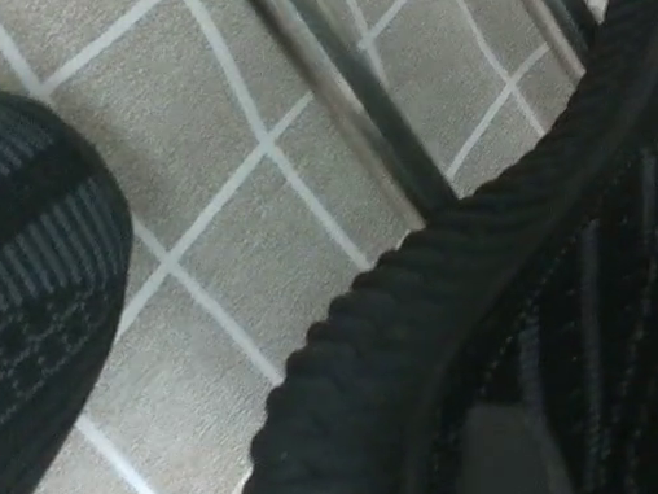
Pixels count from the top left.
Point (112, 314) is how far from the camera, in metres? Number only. 0.201
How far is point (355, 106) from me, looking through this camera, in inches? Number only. 7.9
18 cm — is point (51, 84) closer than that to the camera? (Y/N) N.
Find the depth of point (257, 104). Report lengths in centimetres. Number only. 27.5
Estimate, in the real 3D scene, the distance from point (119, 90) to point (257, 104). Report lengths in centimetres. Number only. 3.9
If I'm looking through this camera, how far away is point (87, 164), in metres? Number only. 0.198
